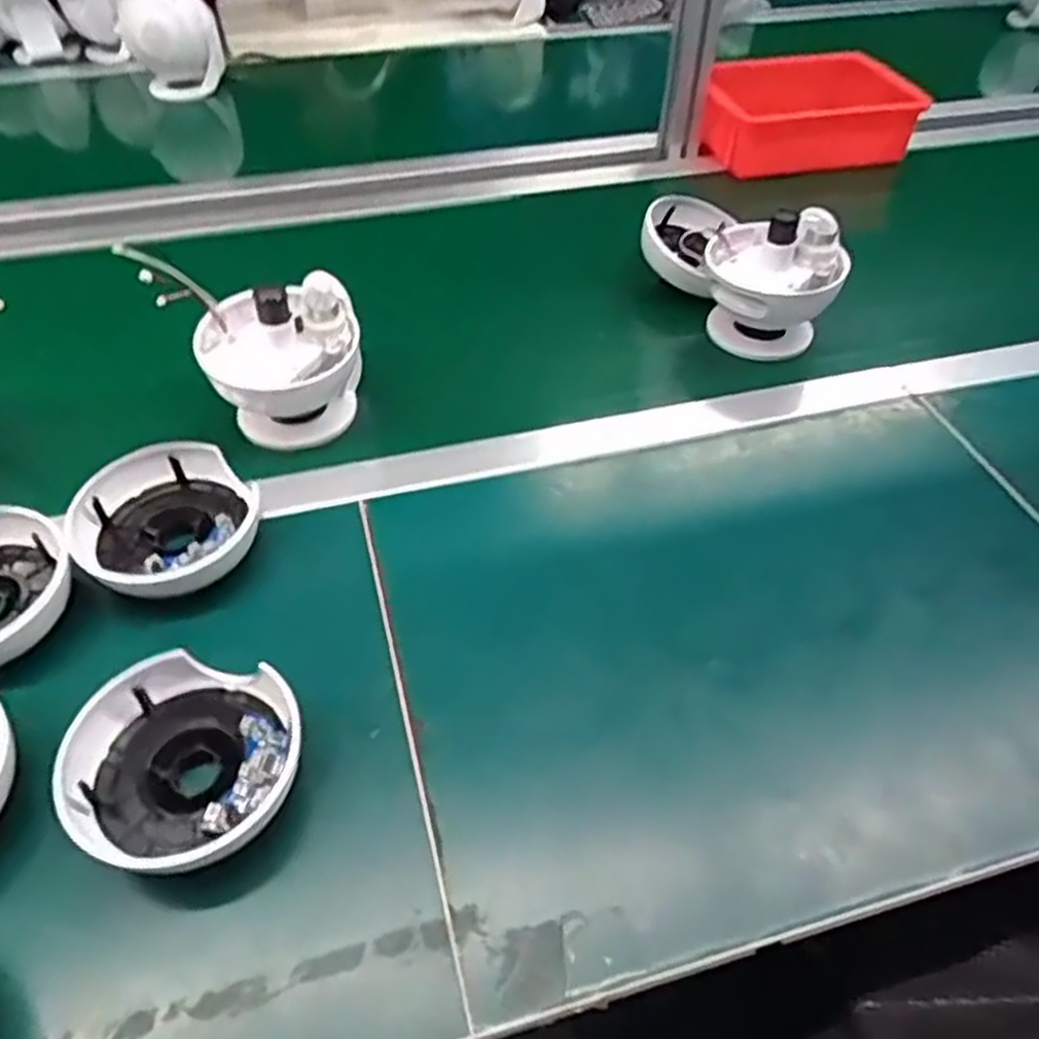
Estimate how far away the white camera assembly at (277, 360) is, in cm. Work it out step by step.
Edge pixels: (310, 272), (309, 449)
Actual size ≈ 13.7 cm
Size in pixels = √((310 − 309)² + (449 − 272)²) = 177 px
Focal length ≈ 820 px
Distance = focal length × actual size / size in pixels = 820 × 13.7 / 177 = 63.5 cm
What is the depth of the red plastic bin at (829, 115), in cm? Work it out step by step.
Edge pixels: (701, 120), (932, 103)
Actual size ≈ 29.0 cm
Size in pixels = √((932 − 701)² + (120 − 103)²) = 232 px
Distance = focal length × actual size / size in pixels = 820 × 29.0 / 232 = 102.5 cm
